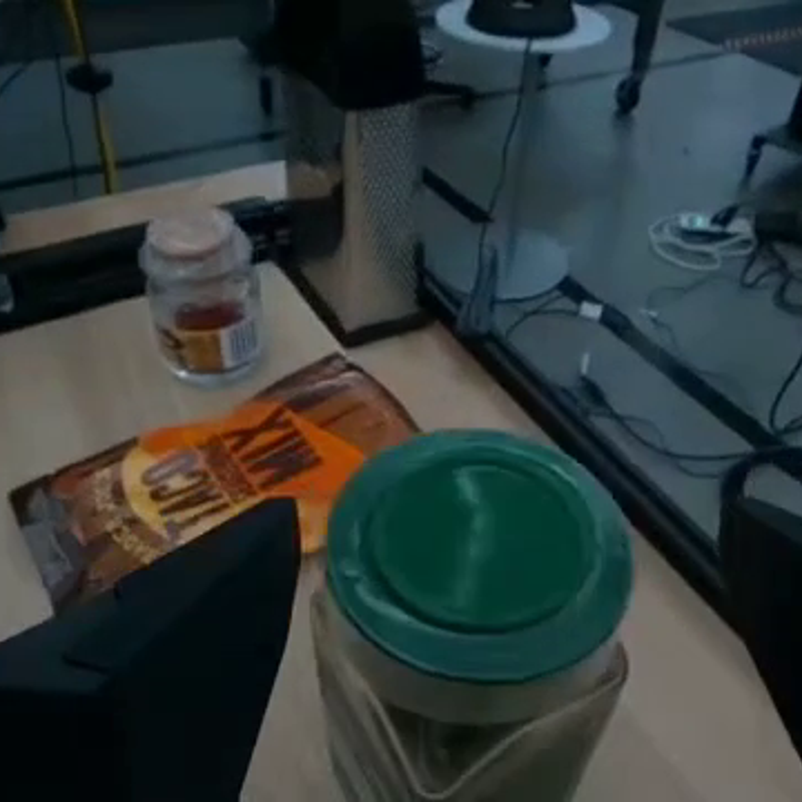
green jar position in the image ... x=475, y=555
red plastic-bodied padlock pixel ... Not in the image.
